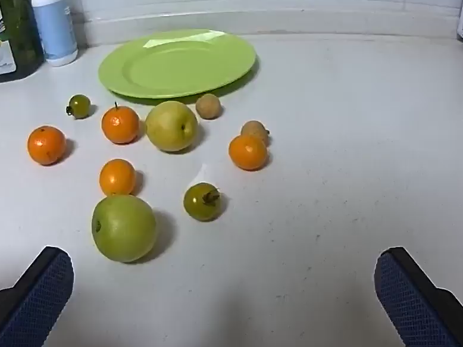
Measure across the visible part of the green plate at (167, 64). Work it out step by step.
Real size ≈ 22.2 cm
Opposite edges: (98, 73), (254, 55)
Size in pixels = √((254 − 98)² + (73 − 55)²) = 157 px
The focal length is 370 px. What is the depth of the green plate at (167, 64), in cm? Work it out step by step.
Distance = focal length × real size / size in pixels = 370 × 22.2 / 157 = 52.3 cm
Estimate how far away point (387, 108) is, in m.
0.418
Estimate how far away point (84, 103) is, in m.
0.422
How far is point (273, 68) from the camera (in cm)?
51.2
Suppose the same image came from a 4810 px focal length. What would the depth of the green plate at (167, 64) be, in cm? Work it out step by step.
Distance = focal length × real size / size in pixels = 4810 × 22.2 / 157 = 680.1 cm
